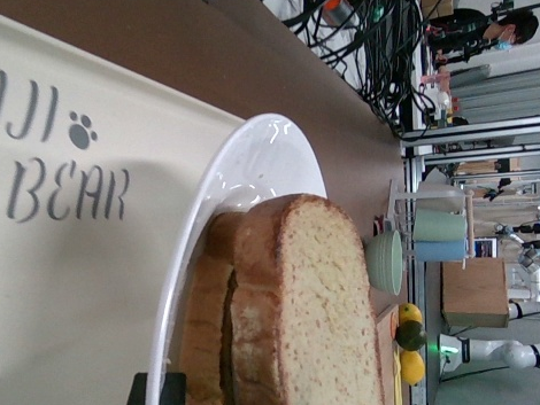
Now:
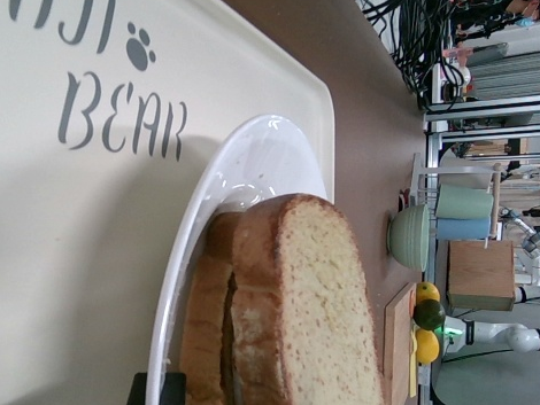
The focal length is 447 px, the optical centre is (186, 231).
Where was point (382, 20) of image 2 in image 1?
[342, 62]
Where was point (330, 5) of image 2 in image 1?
[281, 59]
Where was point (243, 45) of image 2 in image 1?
[185, 111]
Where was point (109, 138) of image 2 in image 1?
[54, 209]
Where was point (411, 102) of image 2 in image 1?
[384, 132]
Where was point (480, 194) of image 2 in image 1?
[455, 218]
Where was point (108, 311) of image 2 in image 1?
[55, 352]
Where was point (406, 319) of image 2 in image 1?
[387, 341]
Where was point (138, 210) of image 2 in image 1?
[83, 265]
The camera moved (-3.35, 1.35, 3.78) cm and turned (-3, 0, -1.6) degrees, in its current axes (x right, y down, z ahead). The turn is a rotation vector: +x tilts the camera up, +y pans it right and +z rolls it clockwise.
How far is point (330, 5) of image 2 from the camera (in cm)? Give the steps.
In image 1: (281, 59)
Lens distortion: small
Without the rotation = (281, 59) rotated by (3, 0, 1.6) degrees = (288, 34)
Shift in x = 288 - 330 = -42 px
Pixels from centre = 288 - 186 = 102 px
Depth = (focal length * move right - pixels from centre * move ahead) / shift = (447 * (-3.35) - 102 * 3.78) / (-42) = (-1497.45 - 385.56) / (-42) = -1883.01 / (-42) = 44.8 cm
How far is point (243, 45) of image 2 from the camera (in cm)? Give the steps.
In image 1: (185, 111)
Lens distortion: small
Without the rotation = (185, 111) rotated by (3, 0, 1.6) degrees = (189, 86)
Shift in x = 189 - 243 = -54 px
Pixels from centre = 189 - 186 = 3 px
Depth = (focal length * move right - pixels from centre * move ahead) / shift = (447 * (-3.35) - 3 * 3.78) / (-54) = (-1497.45 - 11.34) / (-54) = -1508.79 / (-54) = 27.9 cm
